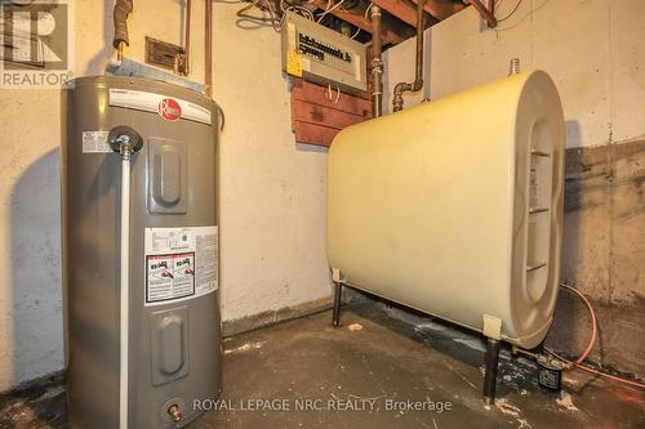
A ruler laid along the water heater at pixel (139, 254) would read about 4 ft.
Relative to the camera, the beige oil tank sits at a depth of 4 ft.
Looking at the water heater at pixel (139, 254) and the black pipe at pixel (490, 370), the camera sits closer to the water heater.
